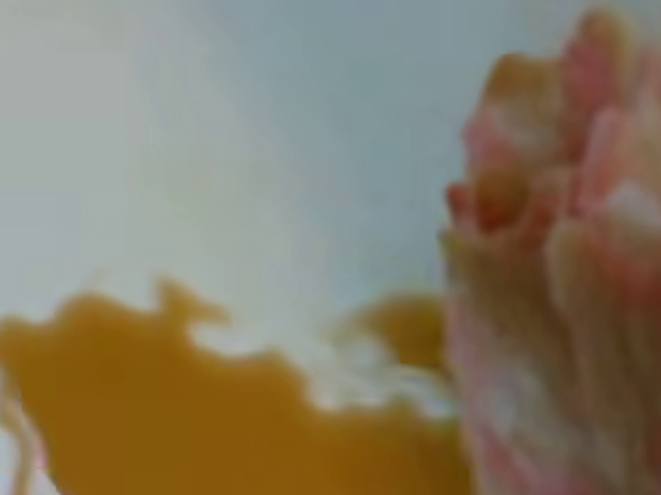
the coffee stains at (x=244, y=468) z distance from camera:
0.19 metres
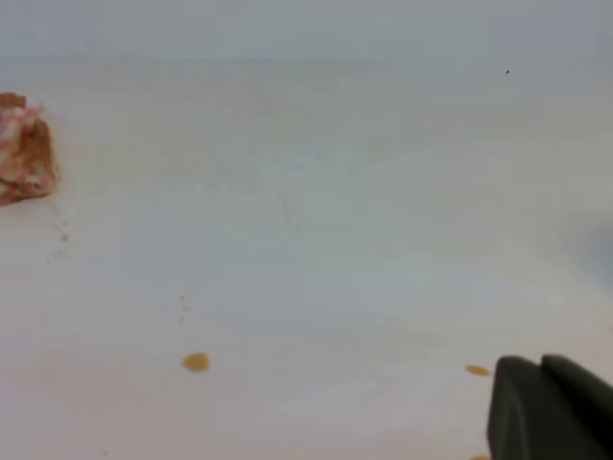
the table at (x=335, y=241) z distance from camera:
0.37 metres
